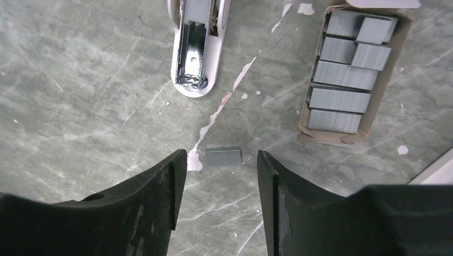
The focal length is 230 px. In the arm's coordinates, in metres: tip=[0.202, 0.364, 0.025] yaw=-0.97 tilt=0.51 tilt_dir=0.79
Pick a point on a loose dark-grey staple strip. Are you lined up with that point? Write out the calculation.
Loose dark-grey staple strip: at (223, 156)
Going straight down, the gripper lands at: (225, 144)
Error right in the image ≈ -0.002 m
Error up in the image ≈ -0.010 m
Image right, in the arm's axes = (cos(yaw), sin(yaw)) = (cos(-0.97), sin(-0.97)) = (0.565, -0.825)
Image up, in the arm's axes = (-sin(yaw), cos(yaw)) = (0.825, 0.565)
Move = error right · image right + error up · image up = -0.002 · (0.565, -0.825) + (-0.010) · (0.825, 0.565) = (-0.009, -0.004) m
Goal = tip + move = (0.202, 0.364) + (-0.009, -0.004) = (0.193, 0.360) m
Length of the move = √((-0.009)² + (-0.004)²) = 0.010 m
Lined up (within 0.02 m)? 0.010 < 0.02, so yes
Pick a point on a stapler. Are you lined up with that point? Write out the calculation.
Stapler: at (196, 48)
Going straight down, the gripper lands at: (225, 144)
Error right in the image ≈ -0.013 m
Error up in the image ≈ 0.066 m
Image right, in the arm's axes = (cos(yaw), sin(yaw)) = (cos(-0.97), sin(-0.97)) = (0.565, -0.825)
Image up, in the arm's axes = (-sin(yaw), cos(yaw)) = (0.825, 0.565)
Move = error right · image right + error up · image up = -0.013 · (0.565, -0.825) + 0.066 · (0.825, 0.565) = (0.047, 0.048) m
Goal = tip + move = (0.202, 0.364) + (0.047, 0.048) = (0.249, 0.412) m
Length of the move = √(0.047² + 0.048²) = 0.067 m
Lined up (within 0.02 m)? 0.067 ≥ 0.02, so no
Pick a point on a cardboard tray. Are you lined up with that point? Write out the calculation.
Cardboard tray: at (309, 96)
Going straight down, the gripper lands at: (225, 144)
Error right in the image ≈ 0.053 m
Error up in the image ≈ 0.036 m
Image right, in the arm's axes = (cos(yaw), sin(yaw)) = (cos(-0.97), sin(-0.97)) = (0.565, -0.825)
Image up, in the arm's axes = (-sin(yaw), cos(yaw)) = (0.825, 0.565)
Move = error right · image right + error up · image up = 0.053 · (0.565, -0.825) + 0.036 · (0.825, 0.565) = (0.060, -0.023) m
Goal = tip + move = (0.202, 0.364) + (0.060, -0.023) = (0.262, 0.341) m
Length of the move = √(0.060² + (-0.023)²) = 0.064 m
Lined up (within 0.02 m)? 0.064 ≥ 0.02, so no
